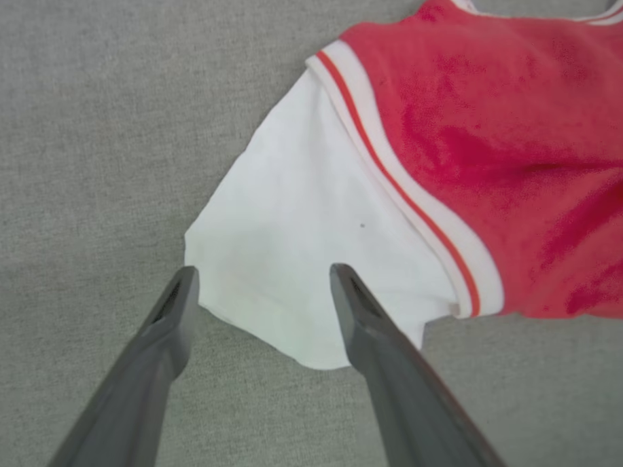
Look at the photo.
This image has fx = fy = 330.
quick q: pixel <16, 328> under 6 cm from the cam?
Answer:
No
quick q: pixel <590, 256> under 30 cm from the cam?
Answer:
Yes
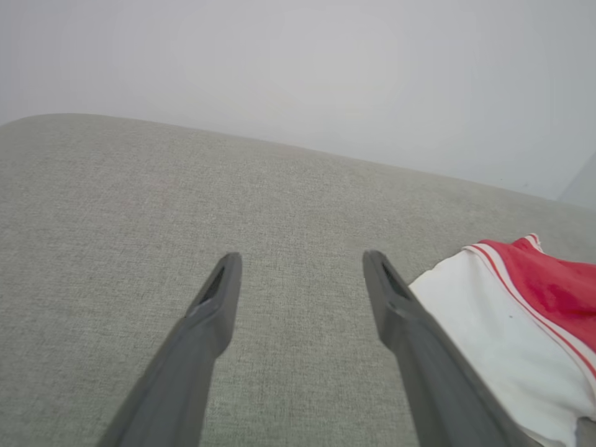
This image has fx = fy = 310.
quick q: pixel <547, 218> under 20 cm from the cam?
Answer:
No
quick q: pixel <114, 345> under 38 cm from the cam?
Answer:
Yes
